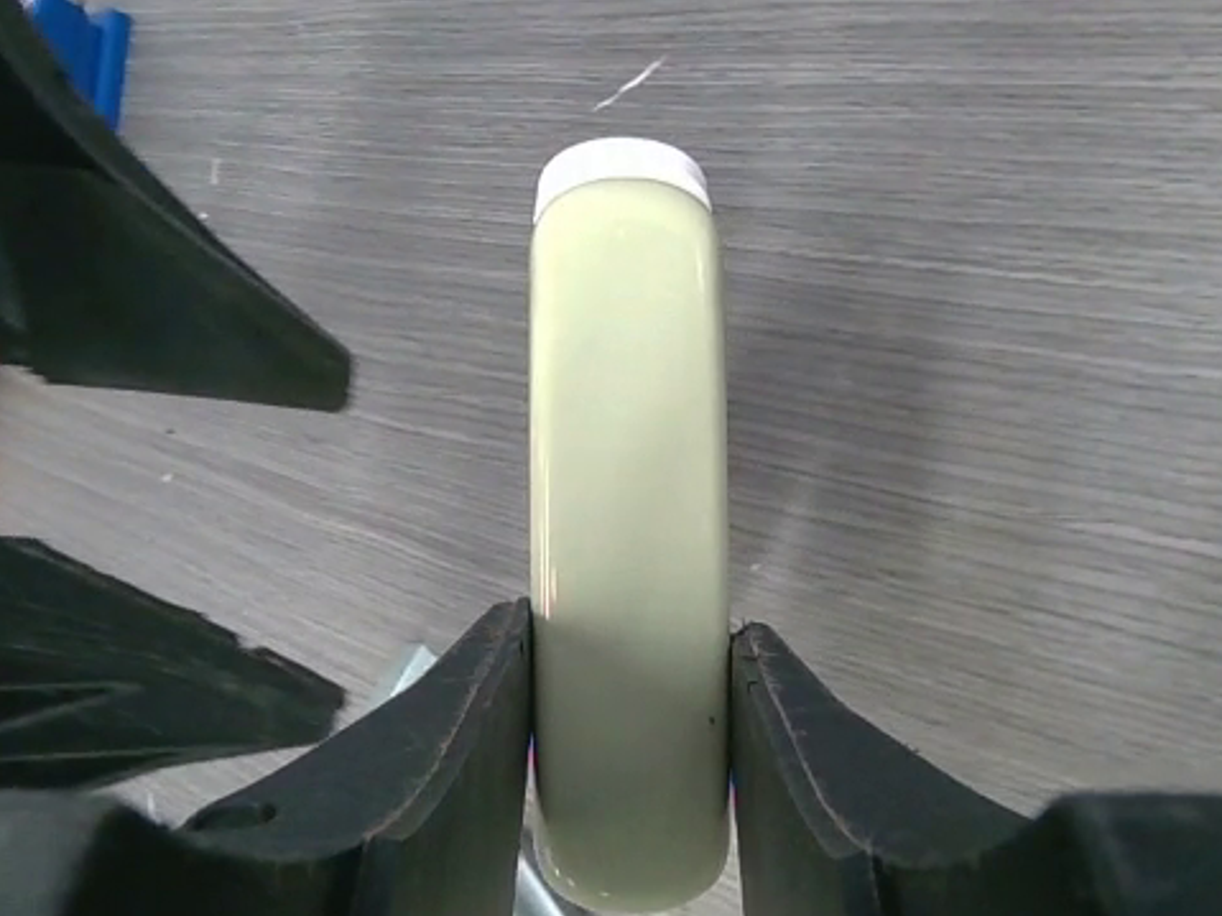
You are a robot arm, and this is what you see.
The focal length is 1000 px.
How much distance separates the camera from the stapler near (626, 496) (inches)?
5.3 inches
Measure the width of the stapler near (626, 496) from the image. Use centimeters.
2.7 centimeters
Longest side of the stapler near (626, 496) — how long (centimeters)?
10.9 centimeters
